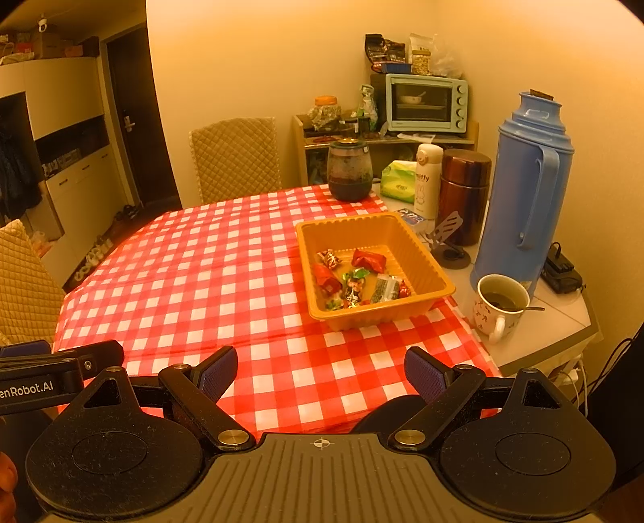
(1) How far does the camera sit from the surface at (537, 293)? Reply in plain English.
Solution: It's about 47.7 centimetres away.
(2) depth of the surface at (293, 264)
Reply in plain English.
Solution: Roughly 60.4 centimetres from the viewpoint.
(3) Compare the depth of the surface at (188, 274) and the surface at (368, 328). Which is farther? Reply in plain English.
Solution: The surface at (188, 274).
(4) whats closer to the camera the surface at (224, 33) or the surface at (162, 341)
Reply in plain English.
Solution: The surface at (162, 341), by the look of it.
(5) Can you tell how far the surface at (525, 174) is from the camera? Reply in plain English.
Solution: Looks like 33.0 centimetres.
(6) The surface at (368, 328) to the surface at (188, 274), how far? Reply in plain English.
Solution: Around 39.6 centimetres.
